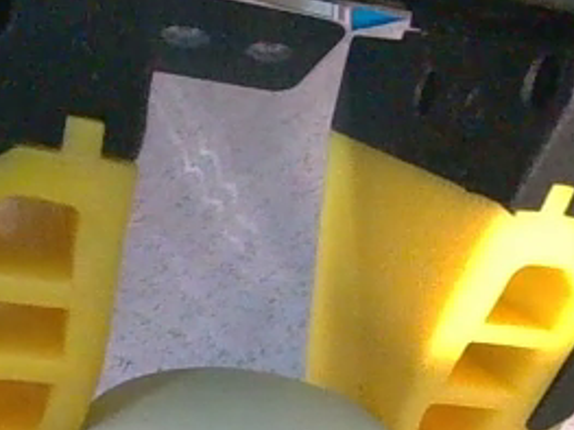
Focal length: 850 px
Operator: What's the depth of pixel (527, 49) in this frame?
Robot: around 9.2cm
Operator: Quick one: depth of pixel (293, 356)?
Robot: around 30.6cm
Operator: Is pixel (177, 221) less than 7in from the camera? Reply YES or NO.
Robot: NO
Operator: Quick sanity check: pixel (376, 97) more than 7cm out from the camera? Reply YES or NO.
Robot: YES
